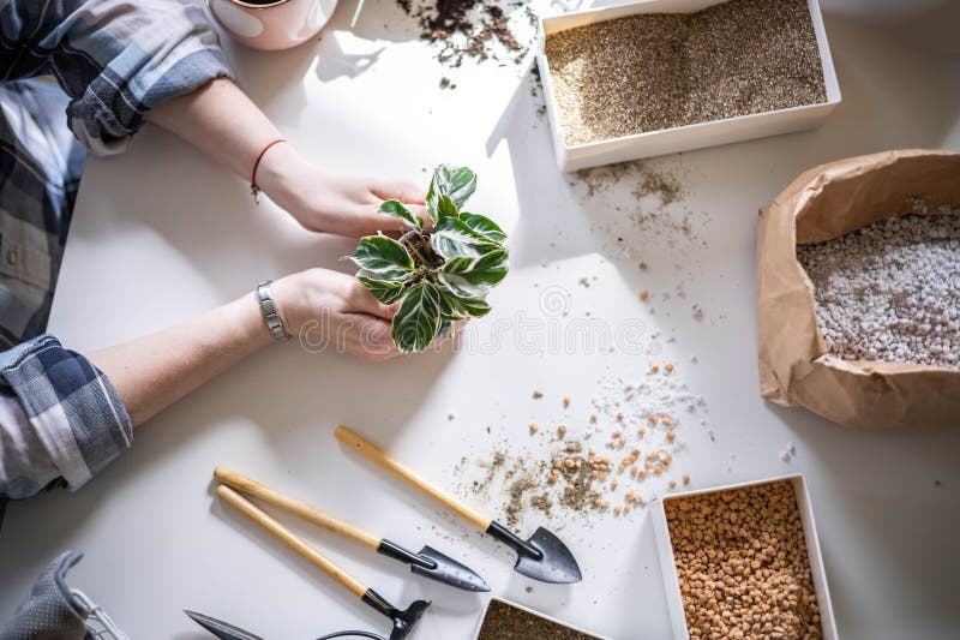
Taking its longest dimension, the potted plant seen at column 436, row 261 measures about 13.3 centimetres.
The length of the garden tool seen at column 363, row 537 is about 23.3 centimetres.
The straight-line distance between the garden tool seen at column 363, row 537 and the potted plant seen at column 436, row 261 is 22.7 centimetres.
